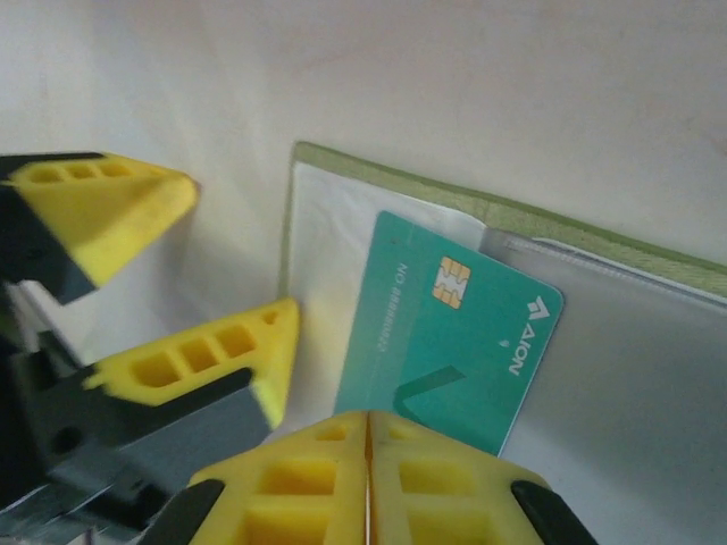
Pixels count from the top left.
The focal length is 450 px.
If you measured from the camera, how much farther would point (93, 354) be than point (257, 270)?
157 millimetres

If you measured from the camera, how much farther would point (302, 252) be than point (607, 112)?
69 millimetres

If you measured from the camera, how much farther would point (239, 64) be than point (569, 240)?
65 millimetres

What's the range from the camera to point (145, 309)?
259 millimetres

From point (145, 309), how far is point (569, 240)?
236 millimetres

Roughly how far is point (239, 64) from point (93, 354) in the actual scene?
272 millimetres

